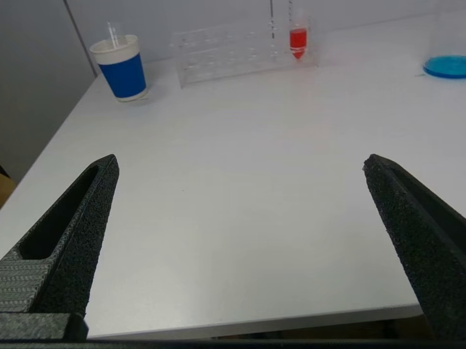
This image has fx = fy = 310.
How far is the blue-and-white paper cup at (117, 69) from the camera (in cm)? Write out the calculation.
Real span ≈ 6.5 cm
Opposite edges: (103, 73), (142, 64)
Span in the image = √((142 - 103)² + (73 - 64)²) = 40 px
Distance = focal length · real span / span in the image = 310 · 6.5 / 40 = 50.4 cm
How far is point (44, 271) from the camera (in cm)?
7.1
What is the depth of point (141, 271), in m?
0.267
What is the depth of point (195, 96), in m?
0.517
